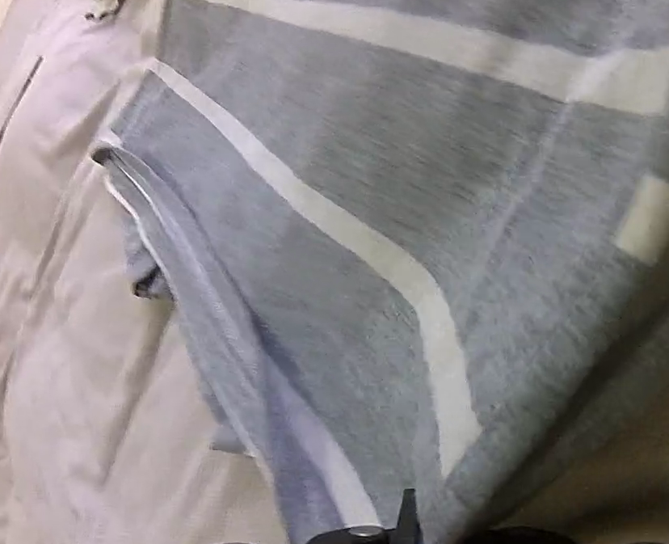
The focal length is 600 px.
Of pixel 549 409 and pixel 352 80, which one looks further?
pixel 352 80

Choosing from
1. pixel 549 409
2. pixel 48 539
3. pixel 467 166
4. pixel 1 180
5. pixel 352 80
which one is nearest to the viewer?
pixel 549 409

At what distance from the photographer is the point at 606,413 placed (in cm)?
10.2

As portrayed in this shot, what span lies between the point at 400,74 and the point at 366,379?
95mm

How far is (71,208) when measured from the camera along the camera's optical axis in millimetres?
545

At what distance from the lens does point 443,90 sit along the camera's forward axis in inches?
6.58

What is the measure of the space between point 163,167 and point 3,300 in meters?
0.419

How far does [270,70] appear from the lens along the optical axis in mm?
262

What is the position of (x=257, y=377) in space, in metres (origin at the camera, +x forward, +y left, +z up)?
(0.225, 0.029, -0.038)

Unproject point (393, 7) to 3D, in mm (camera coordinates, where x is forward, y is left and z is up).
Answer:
(193, -16, 90)

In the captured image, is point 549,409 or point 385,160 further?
point 385,160

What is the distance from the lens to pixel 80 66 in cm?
59.8

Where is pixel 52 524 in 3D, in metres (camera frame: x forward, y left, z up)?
(0.481, 0.270, -0.214)

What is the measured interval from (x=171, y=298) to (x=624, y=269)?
0.272 meters

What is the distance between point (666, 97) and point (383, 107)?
0.349 ft

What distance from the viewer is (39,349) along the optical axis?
1.845ft

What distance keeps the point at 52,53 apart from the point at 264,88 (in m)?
0.546

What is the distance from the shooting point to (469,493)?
0.337 ft

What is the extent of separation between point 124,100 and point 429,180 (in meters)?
0.402

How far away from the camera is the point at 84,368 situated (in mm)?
435

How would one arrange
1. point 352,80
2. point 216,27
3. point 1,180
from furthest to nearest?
1. point 1,180
2. point 216,27
3. point 352,80

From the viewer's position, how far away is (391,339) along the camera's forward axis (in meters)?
0.176

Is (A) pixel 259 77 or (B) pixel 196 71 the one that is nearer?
(A) pixel 259 77
